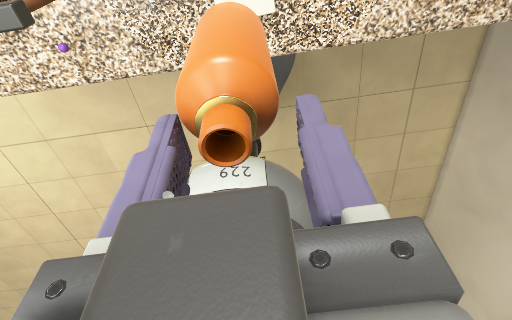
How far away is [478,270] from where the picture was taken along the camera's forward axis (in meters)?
1.803

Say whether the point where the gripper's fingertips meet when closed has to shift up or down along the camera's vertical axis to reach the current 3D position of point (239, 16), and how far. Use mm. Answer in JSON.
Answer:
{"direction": "up", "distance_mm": 65}

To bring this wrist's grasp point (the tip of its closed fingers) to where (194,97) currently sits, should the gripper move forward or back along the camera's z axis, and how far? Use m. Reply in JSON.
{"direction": "back", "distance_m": 0.029}

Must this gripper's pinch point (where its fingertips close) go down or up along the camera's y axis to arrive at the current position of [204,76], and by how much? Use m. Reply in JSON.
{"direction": "up", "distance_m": 0.018}

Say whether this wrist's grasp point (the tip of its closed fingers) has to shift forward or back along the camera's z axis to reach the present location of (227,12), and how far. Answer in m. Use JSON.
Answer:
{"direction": "forward", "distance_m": 0.019}

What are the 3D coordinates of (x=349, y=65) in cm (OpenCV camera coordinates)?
(47.9, -48.4, 157.0)

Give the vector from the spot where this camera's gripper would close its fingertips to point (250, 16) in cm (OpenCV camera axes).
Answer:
(0.5, -7.0, 2.7)

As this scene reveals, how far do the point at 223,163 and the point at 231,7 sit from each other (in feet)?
0.374

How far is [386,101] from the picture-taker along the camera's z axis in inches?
67.42

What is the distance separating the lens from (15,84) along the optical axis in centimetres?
60.3

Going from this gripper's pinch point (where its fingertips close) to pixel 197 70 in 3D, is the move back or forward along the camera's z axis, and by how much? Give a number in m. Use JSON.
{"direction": "back", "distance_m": 0.031}

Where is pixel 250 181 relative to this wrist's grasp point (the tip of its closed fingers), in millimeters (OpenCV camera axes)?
(-2, 54, 382)

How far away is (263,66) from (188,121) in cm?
4.1

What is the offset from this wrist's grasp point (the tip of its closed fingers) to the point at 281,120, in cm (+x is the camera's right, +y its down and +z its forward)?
(15.4, -21.1, 160.6)

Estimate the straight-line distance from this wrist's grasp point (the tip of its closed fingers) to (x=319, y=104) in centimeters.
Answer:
4.2

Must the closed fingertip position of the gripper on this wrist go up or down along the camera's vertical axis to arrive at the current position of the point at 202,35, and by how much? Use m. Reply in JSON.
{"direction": "up", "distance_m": 0.046}

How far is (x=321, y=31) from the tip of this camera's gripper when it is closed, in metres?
0.479

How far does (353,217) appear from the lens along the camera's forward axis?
0.085 metres

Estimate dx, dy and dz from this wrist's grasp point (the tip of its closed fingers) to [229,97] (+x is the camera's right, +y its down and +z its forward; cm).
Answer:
(-0.3, -0.8, -3.8)

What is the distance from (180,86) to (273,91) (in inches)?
1.58
